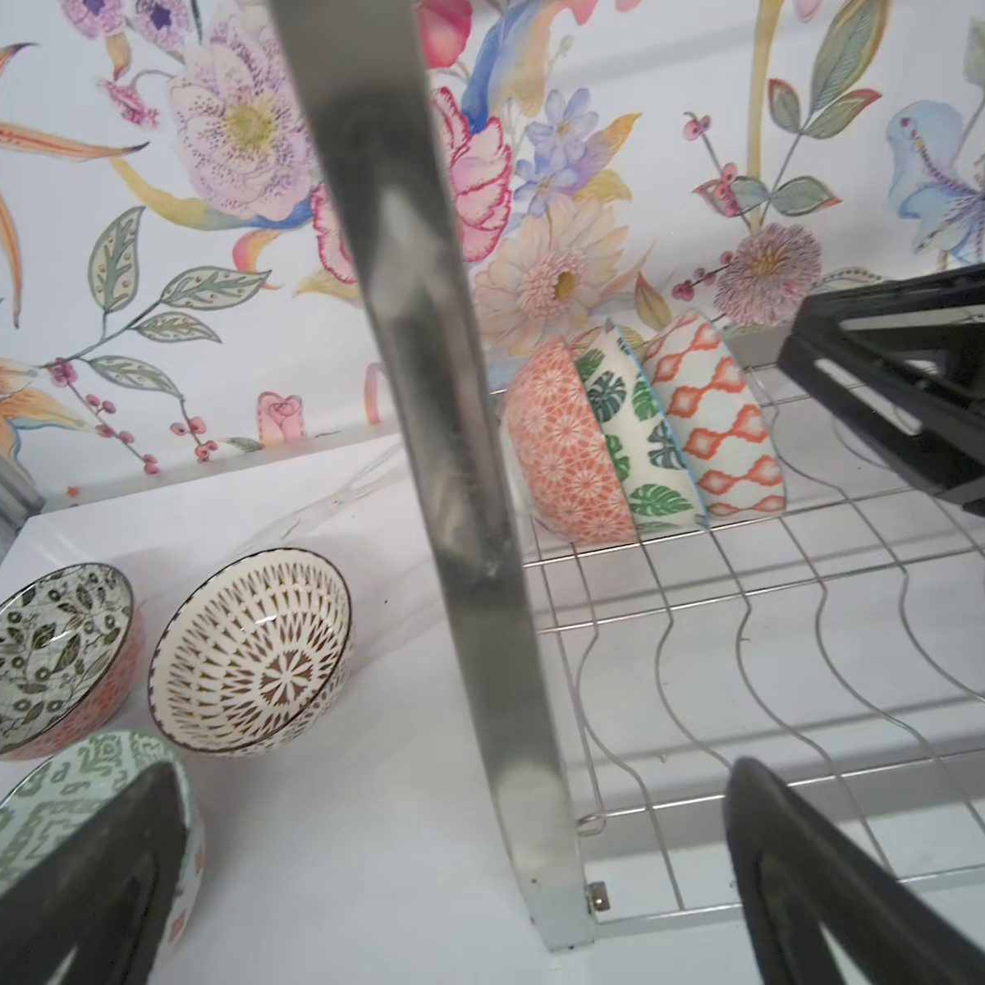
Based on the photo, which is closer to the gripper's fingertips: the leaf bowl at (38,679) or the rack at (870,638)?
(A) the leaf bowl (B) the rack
(B) the rack

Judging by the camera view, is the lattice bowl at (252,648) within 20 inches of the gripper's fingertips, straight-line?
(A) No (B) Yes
(B) Yes

